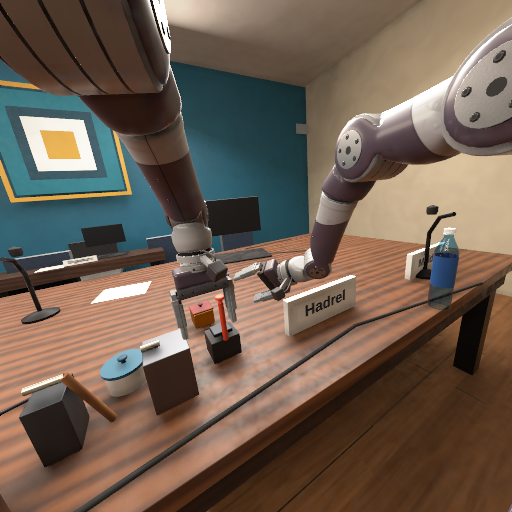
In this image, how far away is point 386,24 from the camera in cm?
263.7

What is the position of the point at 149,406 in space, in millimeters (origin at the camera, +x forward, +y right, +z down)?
(513, -260, 367)

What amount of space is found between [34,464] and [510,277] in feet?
11.672

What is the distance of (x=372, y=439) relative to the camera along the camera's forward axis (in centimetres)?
108.0

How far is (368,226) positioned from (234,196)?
2310mm

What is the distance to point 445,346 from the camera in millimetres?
1636

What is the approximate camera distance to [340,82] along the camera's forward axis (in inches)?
131.76

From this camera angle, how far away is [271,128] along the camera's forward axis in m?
3.829

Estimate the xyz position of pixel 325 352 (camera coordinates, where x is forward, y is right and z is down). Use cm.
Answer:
(63.1, 20.8, 28.9)

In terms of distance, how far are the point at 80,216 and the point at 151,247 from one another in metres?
1.042

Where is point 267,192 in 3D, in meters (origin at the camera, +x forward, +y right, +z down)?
(4.037, 0.221, -1.218)

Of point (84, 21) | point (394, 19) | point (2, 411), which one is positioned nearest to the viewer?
point (84, 21)

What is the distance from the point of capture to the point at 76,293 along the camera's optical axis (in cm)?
130.3

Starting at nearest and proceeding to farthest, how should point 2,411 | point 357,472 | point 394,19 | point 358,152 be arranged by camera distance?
1. point 358,152
2. point 2,411
3. point 357,472
4. point 394,19

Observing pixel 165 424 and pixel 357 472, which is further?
pixel 357 472

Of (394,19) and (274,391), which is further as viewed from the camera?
(394,19)

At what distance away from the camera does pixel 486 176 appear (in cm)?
218.7

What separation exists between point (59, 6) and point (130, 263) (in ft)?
8.850

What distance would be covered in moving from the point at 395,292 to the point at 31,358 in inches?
56.48

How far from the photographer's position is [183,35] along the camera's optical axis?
2503 millimetres

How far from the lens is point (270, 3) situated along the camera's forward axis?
2.198 meters

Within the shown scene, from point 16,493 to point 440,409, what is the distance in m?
1.738

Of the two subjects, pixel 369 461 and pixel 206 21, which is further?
pixel 206 21
